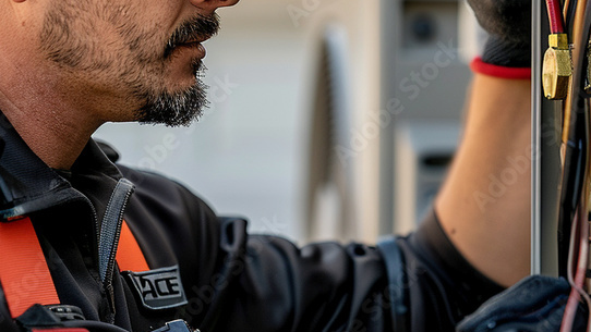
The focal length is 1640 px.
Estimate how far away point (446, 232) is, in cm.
122.8
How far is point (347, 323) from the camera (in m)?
1.230
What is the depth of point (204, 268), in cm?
123.2
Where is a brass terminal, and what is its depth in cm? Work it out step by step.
Position in the image: (556, 68)
Edges: (555, 99), (558, 35)
Size in the image = √((558 - 555)² + (99 - 35)²) = 64 px
Physical size ≈ 3.8 cm
Distance from the camera = focal length × physical size / size in the image = 1640 × 3.8 / 64 = 97.4 cm
